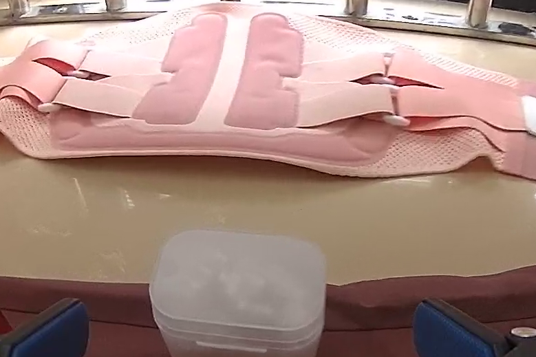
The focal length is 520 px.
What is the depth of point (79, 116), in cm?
39.6
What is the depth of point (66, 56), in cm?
44.4
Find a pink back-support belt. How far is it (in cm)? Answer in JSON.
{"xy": [219, 78], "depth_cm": 43.1}
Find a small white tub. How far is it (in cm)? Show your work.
Location: (239, 302)
Endpoints: (152, 307), (323, 323)
Size in pixels = √((323 - 152)² + (323 - 307)²) = 172 px
Actual size ≈ 6.2 cm
Distance = focal length × actual size / size in pixels = 520 × 6.2 / 172 = 18.7 cm
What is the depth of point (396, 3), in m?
0.536
